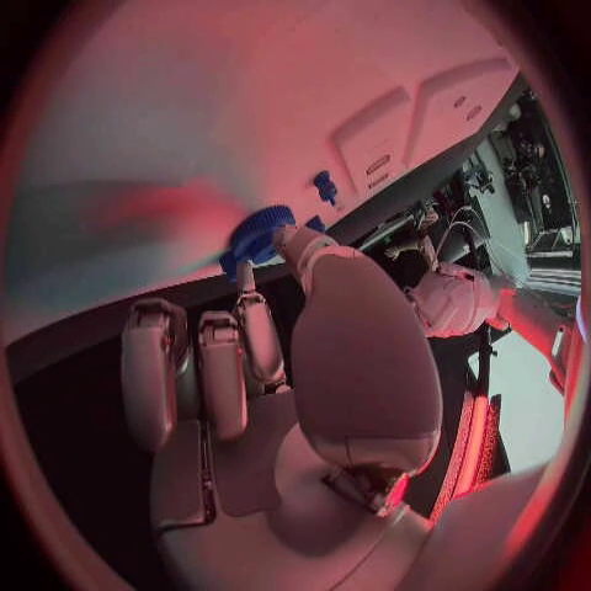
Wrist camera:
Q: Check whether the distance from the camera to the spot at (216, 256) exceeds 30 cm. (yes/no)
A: no
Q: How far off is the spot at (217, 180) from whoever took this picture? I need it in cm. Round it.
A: 7
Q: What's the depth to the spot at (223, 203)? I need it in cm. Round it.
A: 9
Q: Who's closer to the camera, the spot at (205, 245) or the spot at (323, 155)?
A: spot at (323, 155)
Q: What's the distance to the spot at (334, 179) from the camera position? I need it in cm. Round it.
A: 13
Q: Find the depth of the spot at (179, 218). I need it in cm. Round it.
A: 8
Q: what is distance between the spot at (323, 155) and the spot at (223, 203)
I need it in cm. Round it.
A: 7
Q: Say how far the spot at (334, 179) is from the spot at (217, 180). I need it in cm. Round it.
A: 10
